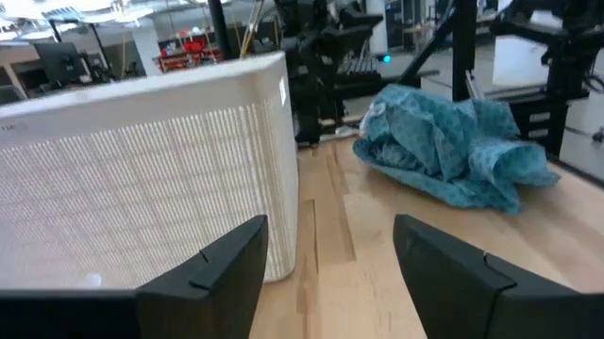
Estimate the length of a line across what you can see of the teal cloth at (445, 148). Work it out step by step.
True span: about 28.4 cm
Edges: (365, 135), (546, 166)
Span in pixels = sqrt((546 - 365)^2 + (166 - 135)^2) = 184 px
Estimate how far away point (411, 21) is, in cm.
455.2
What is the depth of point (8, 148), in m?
0.254
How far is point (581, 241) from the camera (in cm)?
31.2
